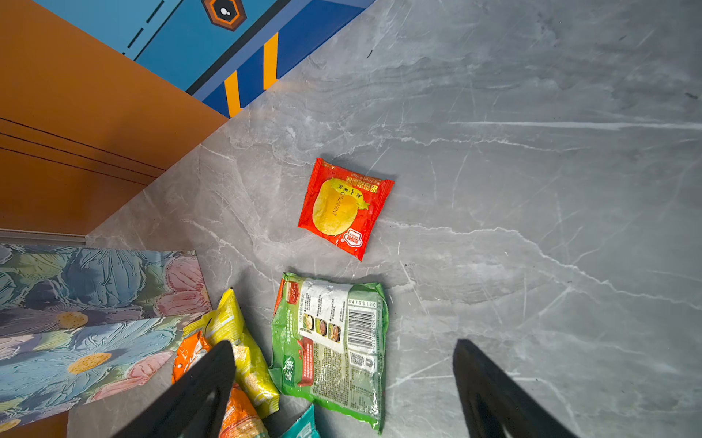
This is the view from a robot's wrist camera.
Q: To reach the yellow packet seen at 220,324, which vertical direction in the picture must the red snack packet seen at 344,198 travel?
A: down
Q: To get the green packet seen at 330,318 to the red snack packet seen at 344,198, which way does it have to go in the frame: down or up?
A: up
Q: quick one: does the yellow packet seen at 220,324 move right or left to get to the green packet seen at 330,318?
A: right
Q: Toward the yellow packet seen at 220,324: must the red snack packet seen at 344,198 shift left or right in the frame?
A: left
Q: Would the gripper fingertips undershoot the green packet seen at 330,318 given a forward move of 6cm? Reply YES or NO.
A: YES
